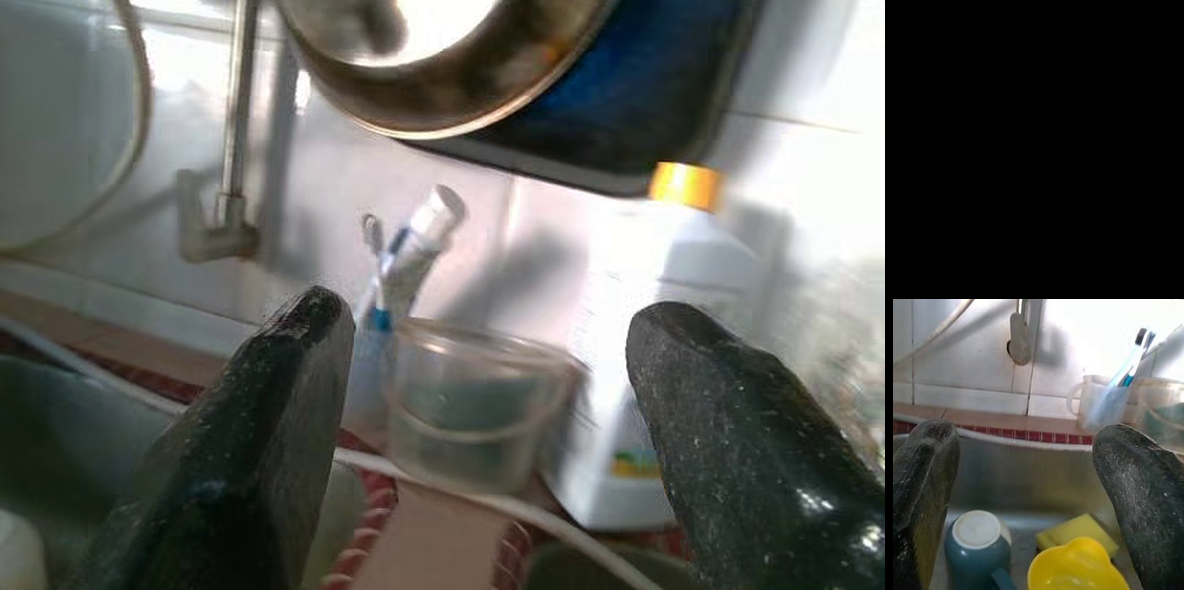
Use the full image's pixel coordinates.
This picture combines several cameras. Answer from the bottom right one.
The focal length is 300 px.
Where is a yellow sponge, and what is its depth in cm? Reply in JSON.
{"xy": [1076, 531], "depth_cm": 43.6}
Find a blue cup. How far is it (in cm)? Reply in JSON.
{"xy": [976, 541], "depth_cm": 32.5}
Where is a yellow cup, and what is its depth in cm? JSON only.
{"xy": [1079, 572], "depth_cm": 35.5}
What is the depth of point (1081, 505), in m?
0.461
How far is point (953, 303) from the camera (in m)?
0.451
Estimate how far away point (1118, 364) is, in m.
0.481
